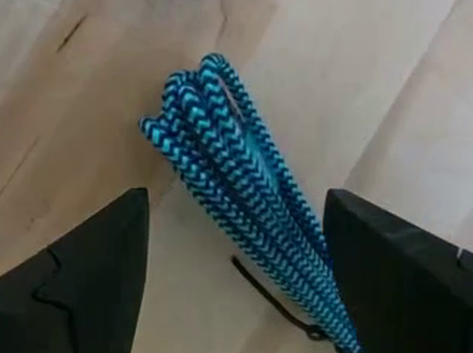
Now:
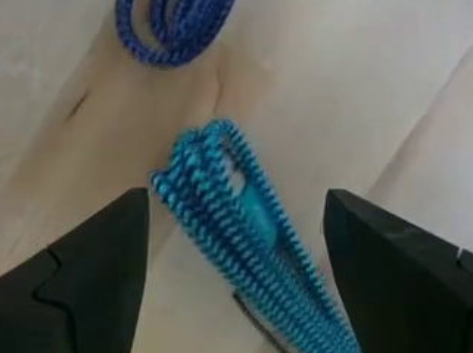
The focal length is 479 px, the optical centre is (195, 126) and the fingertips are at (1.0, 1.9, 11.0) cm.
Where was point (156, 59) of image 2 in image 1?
out of view
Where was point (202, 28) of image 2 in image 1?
out of view
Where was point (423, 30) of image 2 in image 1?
out of view
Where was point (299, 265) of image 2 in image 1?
[303, 214]
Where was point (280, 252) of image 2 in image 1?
[283, 200]
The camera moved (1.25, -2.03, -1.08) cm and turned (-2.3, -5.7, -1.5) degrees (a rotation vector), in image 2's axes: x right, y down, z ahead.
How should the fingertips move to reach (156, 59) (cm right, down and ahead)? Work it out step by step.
Same point in image 1: out of view, so can't triangulate
Depth ≈ 10.8 cm
Right of the camera = (x - centre x) · depth / focal length = (156 - 195) · 10.8 / 479 = -0.9 cm
Down from the camera = (y - centre y) · depth / focal length = (59 - 126) · 10.8 / 479 = -1.5 cm
Offset = (right, down, depth) - fingertips = (-0.9, -1.5, 10.8) - (1.0, 1.9, 11.0) = (-1.9, -3.4, -0.2) cm
If I closed now, would that point be between the fingertips? no
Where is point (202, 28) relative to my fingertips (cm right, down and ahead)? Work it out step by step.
Same point in image 1: out of view, so can't triangulate
Depth ≈ 10.6 cm
Right of the camera = (x - centre x) · depth / focal length = (202 - 195) · 10.6 / 479 = 0.2 cm
Down from the camera = (y - centre y) · depth / focal length = (28 - 126) · 10.6 / 479 = -2.2 cm
Offset = (right, down, depth) - fingertips = (0.2, -2.2, 10.6) - (1.0, 1.9, 11.0) = (-0.8, -4.1, -0.4) cm
If I closed now, would that point be between the fingertips? no
